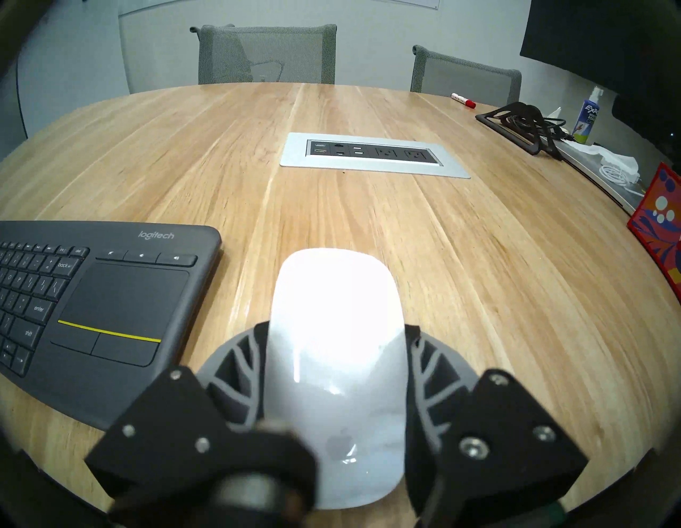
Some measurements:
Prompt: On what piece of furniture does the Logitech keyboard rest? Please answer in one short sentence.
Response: The Logitech keyboard rests on a wooden table.

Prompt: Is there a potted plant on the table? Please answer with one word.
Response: No

Prompt: Say the depth of the spot at [152, 472].
Response: Looking through the camera, the spot at [152, 472] is about 4 centimetres away.

Prompt: Which is further off, the glossy white mouse located at [337, 350] or the spot at [212, 178]?
Response: Out of the glossy white mouse located at [337, 350] and the spot at [212, 178], the one further from the camera is the spot at [212, 178].

Prompt: How far apart are the glossy white mouse located at [337, 350] and the spot at [152, 472] in real space, point to point?
Response: As the crow flies, the glossy white mouse located at [337, 350] to the spot at [152, 472] is 8 centimetres.

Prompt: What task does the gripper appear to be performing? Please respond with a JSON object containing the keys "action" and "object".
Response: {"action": "grasping", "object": "white computer mouse"}

